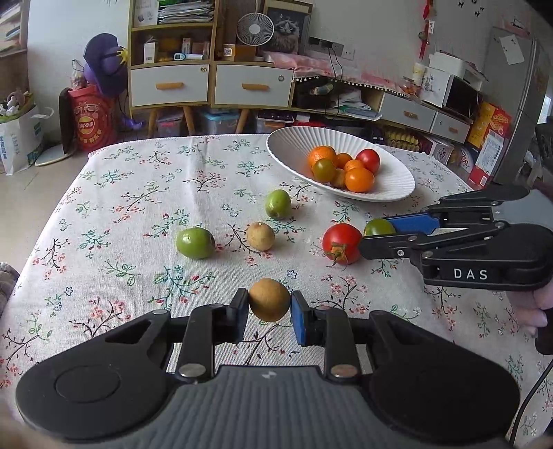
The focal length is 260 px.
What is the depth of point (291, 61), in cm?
100.0
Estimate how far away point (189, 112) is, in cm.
107.4
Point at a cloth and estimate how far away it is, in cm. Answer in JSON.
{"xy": [103, 214], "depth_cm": 24.4}
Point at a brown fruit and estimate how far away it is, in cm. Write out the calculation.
Pixel: (269, 300)
Endpoints: (269, 278), (269, 322)
Size in pixels = 322 - 278 = 44 px
Actual size: about 2.5 cm
Depth = focal length * actual size / size in pixels = 260 * 2.5 / 44 = 14.8 cm
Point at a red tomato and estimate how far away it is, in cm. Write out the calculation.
Pixel: (341, 242)
Endpoints: (339, 264), (343, 222)
Size in pixels = sqrt((343 - 339)^2 + (264 - 222)^2) = 42 px
Actual size: about 3.7 cm
Depth = focal length * actual size / size in pixels = 260 * 3.7 / 42 = 22.9 cm
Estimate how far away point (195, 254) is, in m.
0.21
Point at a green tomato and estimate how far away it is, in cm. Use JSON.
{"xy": [378, 227], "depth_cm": 18.7}
